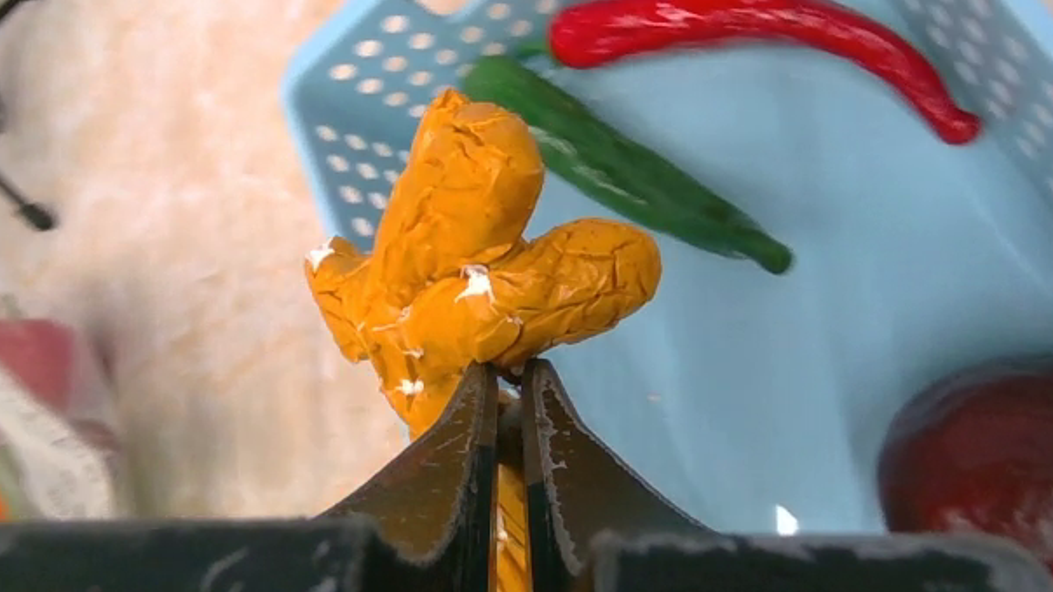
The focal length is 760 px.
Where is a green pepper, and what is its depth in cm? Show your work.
Position in the image: (598, 161)
Endpoints: (604, 204), (643, 147)
Span in pixels = √((643 − 604)² + (204 − 147)²) = 69 px
Physical span ≈ 2.7 cm
Distance = focal length × physical span ÷ span in pixels = 760 × 2.7 ÷ 69 = 29.7 cm
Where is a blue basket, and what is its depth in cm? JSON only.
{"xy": [1041, 239], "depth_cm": 23.4}
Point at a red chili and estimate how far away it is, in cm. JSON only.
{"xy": [625, 25], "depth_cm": 28.3}
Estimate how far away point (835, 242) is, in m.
0.27
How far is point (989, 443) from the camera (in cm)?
18.6
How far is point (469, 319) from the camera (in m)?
0.13
